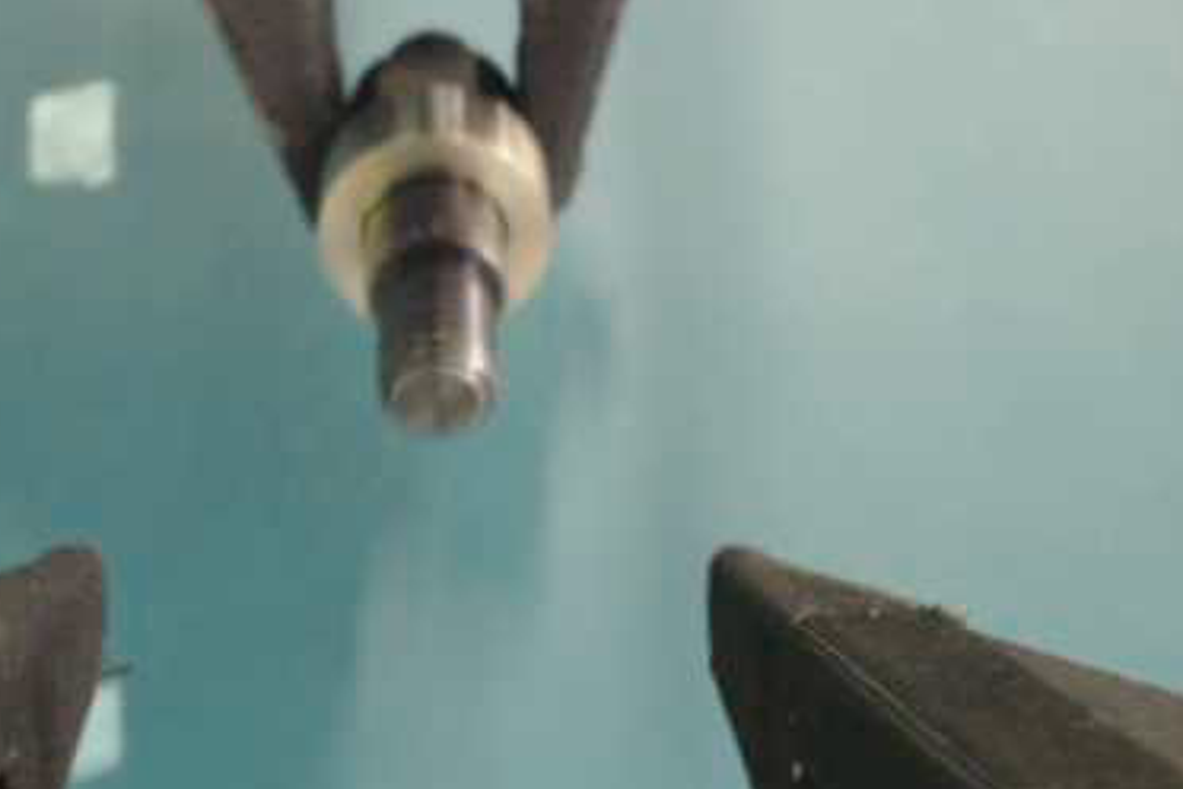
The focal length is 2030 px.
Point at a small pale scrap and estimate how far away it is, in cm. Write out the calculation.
Position in the image: (74, 122)
Endpoints: (30, 135), (116, 135)
Size in the image = 116 - 30 = 86 px
Physical size ~ 1.2 cm
Depth = focal length * physical size / size in the image = 2030 * 1.2 / 86 = 28.3 cm
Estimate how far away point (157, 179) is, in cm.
29.4
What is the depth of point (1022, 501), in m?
0.29
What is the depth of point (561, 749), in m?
0.27
